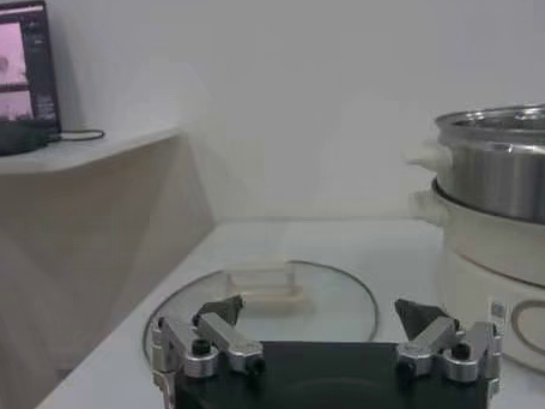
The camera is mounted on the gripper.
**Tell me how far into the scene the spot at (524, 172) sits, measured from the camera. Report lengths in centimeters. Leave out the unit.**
29.2

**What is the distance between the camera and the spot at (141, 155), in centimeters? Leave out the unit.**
85.4

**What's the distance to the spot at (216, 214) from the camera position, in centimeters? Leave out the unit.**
85.6

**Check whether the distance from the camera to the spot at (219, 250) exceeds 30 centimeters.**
Yes

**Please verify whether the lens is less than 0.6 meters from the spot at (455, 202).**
Yes

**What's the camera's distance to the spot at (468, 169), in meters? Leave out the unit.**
0.341

